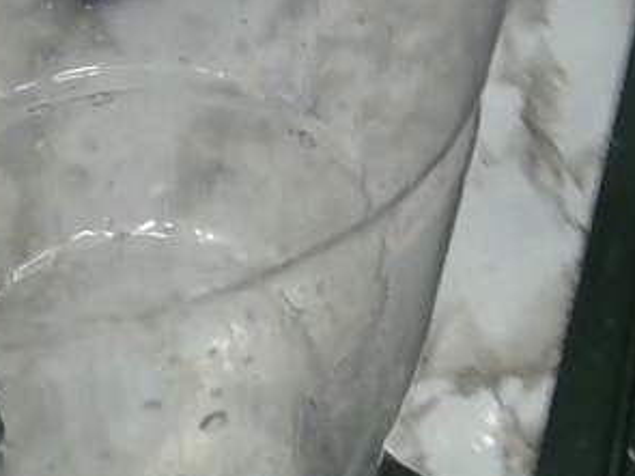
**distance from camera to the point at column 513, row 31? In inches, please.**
Its depth is about 22.4 in.

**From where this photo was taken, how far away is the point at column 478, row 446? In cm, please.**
38.0 cm, roughly.

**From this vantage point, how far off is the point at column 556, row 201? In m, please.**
Depth: 0.480 m.

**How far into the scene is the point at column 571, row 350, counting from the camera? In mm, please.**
It's 424 mm away.

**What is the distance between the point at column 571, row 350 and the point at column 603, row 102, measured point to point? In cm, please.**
Roughly 18.0 cm in a straight line.

